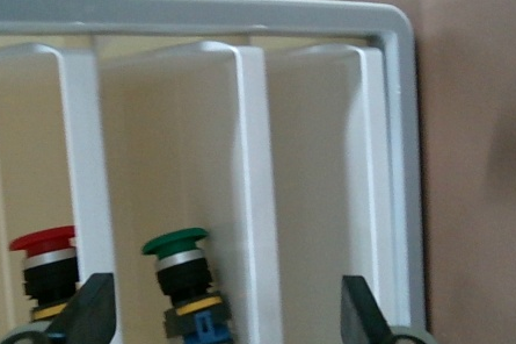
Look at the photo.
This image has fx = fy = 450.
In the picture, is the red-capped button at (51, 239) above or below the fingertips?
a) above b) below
a) above
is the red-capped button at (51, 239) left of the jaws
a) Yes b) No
a) Yes
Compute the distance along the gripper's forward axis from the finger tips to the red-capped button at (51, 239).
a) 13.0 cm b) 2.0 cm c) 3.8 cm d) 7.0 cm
d) 7.0 cm
